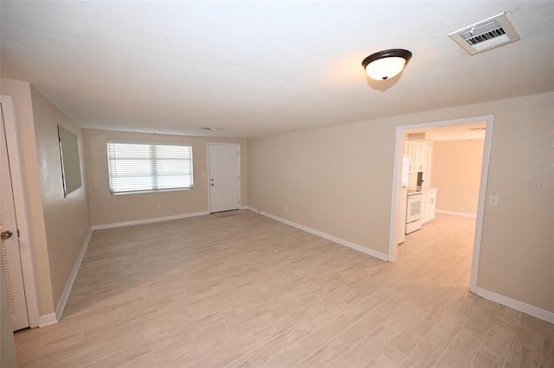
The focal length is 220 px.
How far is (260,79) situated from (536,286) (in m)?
3.51

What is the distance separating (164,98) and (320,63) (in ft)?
5.88

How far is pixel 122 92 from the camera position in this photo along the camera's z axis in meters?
2.21

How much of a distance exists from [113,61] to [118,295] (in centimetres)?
256

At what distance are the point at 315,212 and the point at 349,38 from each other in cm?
391

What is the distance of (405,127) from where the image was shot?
10.6 ft

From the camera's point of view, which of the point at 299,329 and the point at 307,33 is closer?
the point at 307,33

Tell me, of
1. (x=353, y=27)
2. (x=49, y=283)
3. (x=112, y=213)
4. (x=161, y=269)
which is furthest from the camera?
(x=112, y=213)

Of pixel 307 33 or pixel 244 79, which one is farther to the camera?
pixel 244 79

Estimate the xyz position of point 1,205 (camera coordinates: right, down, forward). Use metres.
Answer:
(-2.39, 0.18, 1.88)

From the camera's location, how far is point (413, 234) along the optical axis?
4.81 meters

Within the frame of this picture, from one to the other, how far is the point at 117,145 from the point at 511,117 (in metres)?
6.84

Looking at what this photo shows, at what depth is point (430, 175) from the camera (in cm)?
687

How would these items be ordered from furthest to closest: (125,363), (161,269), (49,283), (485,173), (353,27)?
(161,269) > (485,173) > (49,283) > (125,363) > (353,27)

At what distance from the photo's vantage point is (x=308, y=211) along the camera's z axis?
16.4 feet

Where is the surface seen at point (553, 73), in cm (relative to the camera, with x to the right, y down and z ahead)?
(214, -85, 168)

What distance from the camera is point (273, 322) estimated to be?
7.21 ft

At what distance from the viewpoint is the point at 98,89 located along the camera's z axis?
83.0 inches

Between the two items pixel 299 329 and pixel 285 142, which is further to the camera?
pixel 285 142

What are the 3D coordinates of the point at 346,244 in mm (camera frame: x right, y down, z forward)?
(1331, 1149, 4156)

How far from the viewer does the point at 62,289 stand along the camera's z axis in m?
2.45

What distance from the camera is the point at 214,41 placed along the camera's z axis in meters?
1.26

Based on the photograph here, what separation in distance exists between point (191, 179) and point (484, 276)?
6186mm
